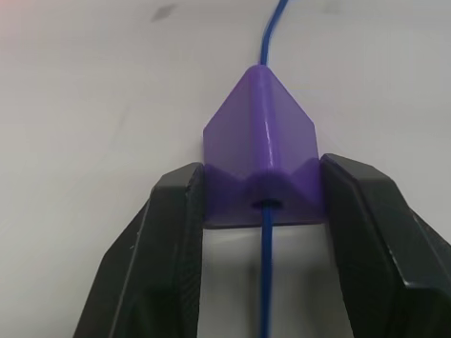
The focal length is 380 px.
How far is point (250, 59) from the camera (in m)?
0.127
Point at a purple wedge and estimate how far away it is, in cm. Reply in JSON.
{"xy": [260, 148], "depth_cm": 8.1}
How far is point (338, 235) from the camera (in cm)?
8.1
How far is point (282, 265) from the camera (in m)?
0.093
